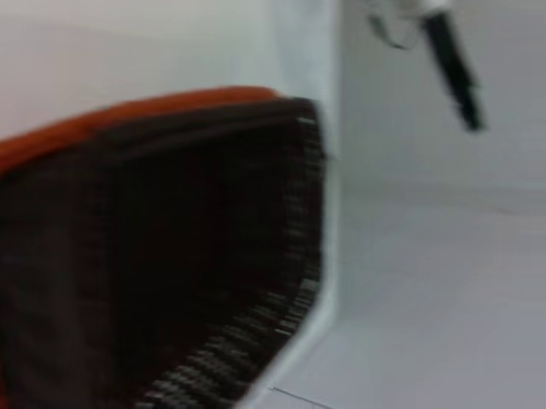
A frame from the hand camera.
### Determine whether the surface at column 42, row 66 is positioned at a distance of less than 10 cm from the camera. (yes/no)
No.

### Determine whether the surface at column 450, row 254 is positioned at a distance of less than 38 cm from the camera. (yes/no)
No.

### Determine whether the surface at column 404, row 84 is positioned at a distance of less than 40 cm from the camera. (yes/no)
No.

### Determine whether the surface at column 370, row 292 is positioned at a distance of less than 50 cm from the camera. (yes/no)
No.

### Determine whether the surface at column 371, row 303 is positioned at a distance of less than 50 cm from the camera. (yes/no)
No.

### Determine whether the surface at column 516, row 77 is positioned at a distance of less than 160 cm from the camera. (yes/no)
Yes.

